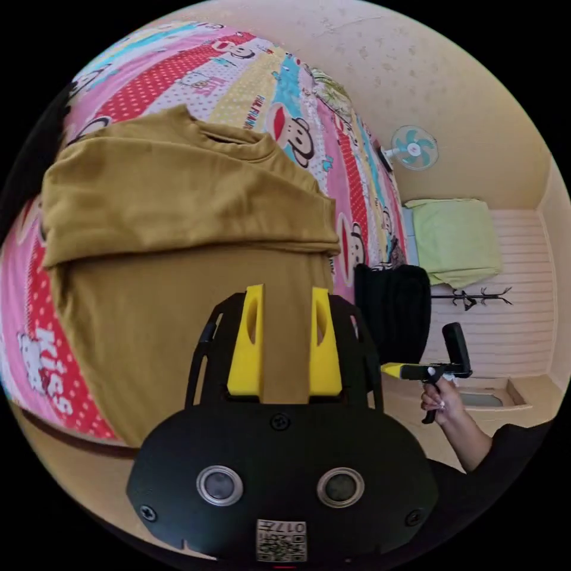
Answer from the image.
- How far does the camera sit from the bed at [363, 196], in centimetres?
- 54.7 cm.
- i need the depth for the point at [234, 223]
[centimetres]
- 19.3 cm.
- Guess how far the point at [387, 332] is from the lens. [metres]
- 0.388 m.
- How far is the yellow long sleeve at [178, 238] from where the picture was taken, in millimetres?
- 151 mm.
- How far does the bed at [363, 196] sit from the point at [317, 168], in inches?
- 10.6 in.
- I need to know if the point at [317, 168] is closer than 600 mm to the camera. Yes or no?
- Yes.
